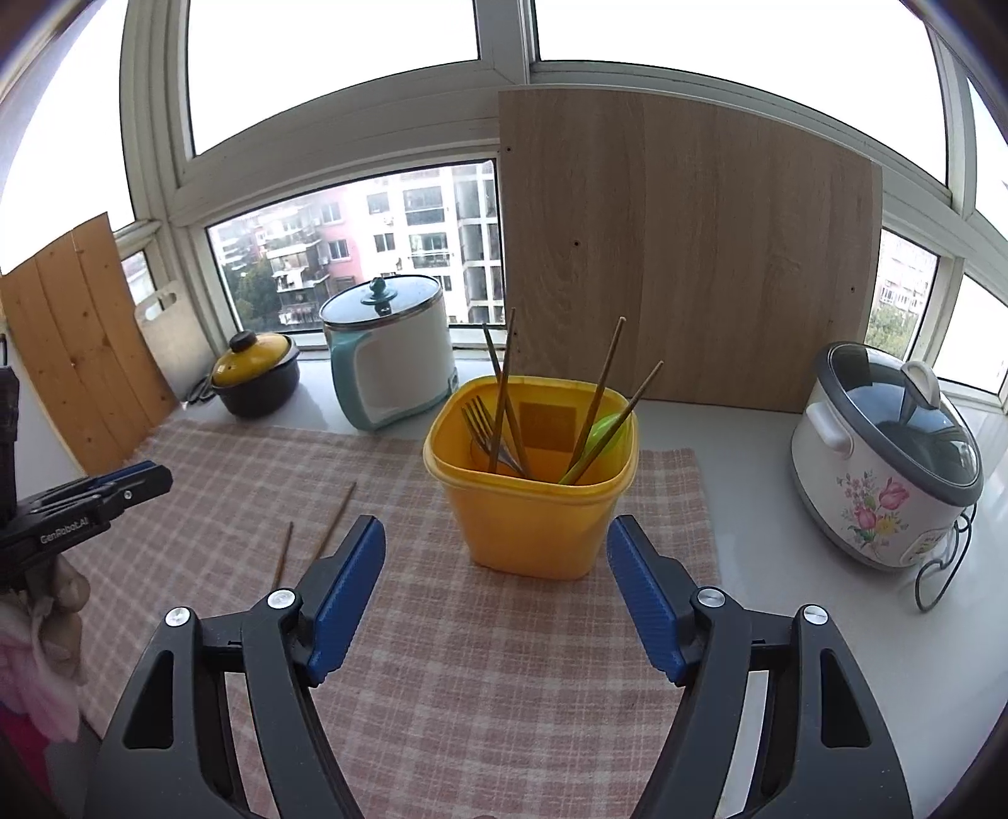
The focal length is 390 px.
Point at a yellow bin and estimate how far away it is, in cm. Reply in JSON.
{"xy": [520, 527], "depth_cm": 26.1}
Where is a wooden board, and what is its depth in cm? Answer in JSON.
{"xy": [729, 231], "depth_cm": 37.0}
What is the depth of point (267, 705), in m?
0.04
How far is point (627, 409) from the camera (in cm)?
26.6
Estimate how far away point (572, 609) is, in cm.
29.5
